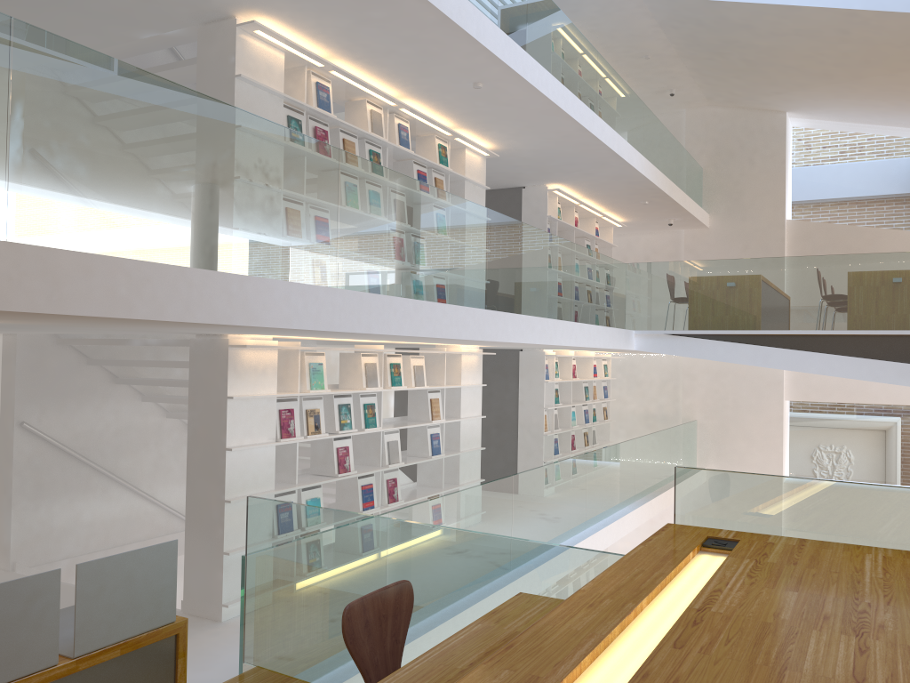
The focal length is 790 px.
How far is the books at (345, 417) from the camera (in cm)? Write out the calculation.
Opposite edges: (344, 403), (346, 430)
True size ~ 20.9 cm
Size in pixels = sqrt((346 - 344)**2 + (430 - 403)**2) = 27 px
Depth = focal length * true size / size in pixels = 790 * 20.9 / 27 = 611.5 cm
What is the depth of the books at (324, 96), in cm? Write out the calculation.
Opposite edges: (322, 83), (324, 110)
True size ~ 20.5 cm
Size in pixels = sqrt((324 - 322)**2 + (110 - 83)**2) = 27 px
Depth = focal length * true size / size in pixels = 790 * 20.5 / 27 = 599.8 cm
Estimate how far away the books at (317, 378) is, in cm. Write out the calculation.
Opposite edges: (315, 362), (317, 390)
True size ~ 20.7 cm
Size in pixels = sqrt((317 - 315)**2 + (390 - 362)**2) = 28 px
Depth = focal length * true size / size in pixels = 790 * 20.7 / 28 = 584.0 cm
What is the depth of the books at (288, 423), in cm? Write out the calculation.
Opposite edges: (286, 408), (288, 438)
True size ~ 21.3 cm
Size in pixels = sqrt((288 - 286)**2 + (438 - 408)**2) = 30 px
Depth = focal length * true size / size in pixels = 790 * 21.3 / 30 = 560.9 cm
